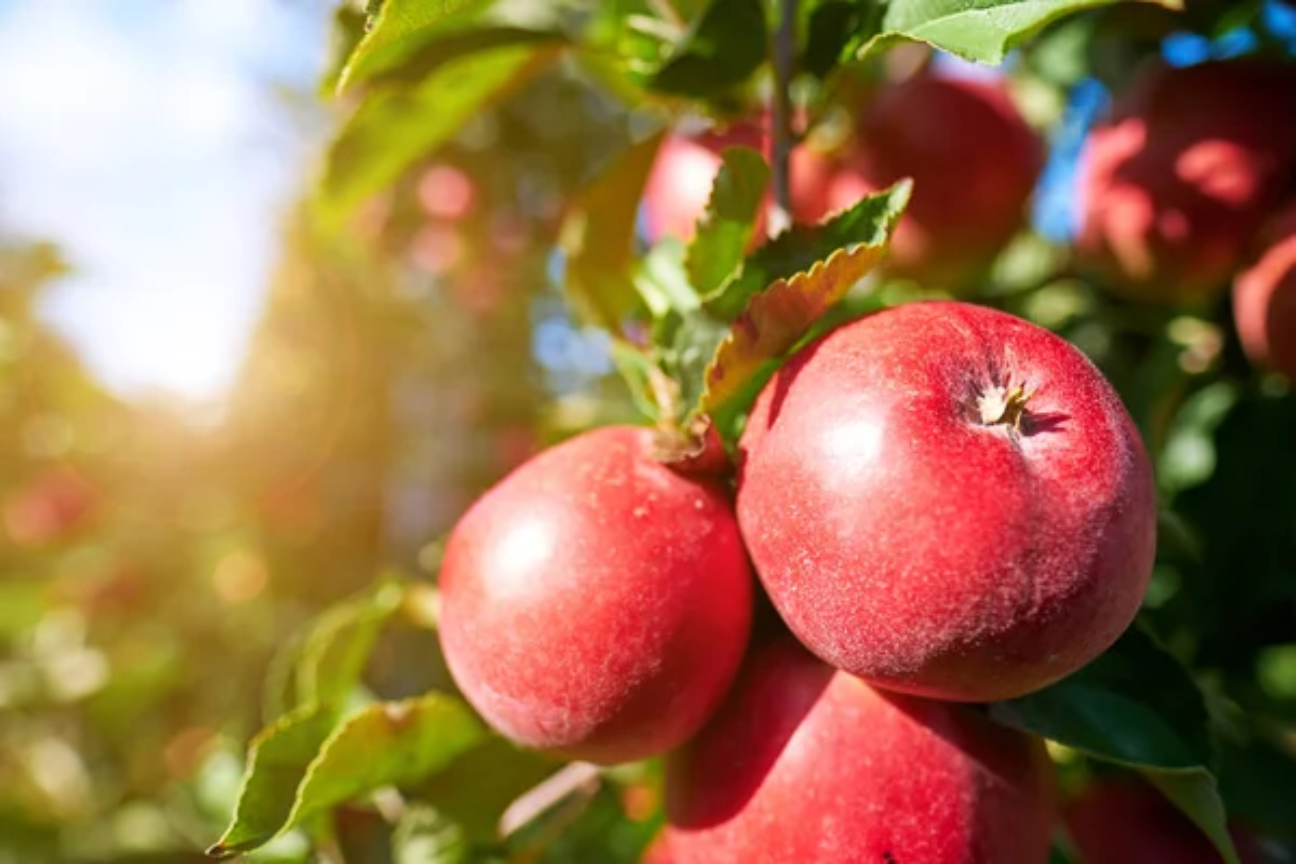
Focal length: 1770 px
Before the grasp: does the apple at (949, 502) fit within a 100 millimetres grip aperture? Answer yes or no. yes
Please compare the green leaf at (344, 763) and the blurred red apple in background at (945, 173) and say which is nearer to the camera. the green leaf
The blurred red apple in background at (945, 173) width? 61 millimetres
Find the distance between the apple at (949, 502) and the blurred red apple in background at (945, 173). 189 millimetres
Judging from the image, how far is the dark green leaf at (420, 122) from the green leaf at (344, 763)? 189 millimetres
Please tell me whether the apple at (949, 502) or the dark green leaf at (420, 122) is farther from the camera. the dark green leaf
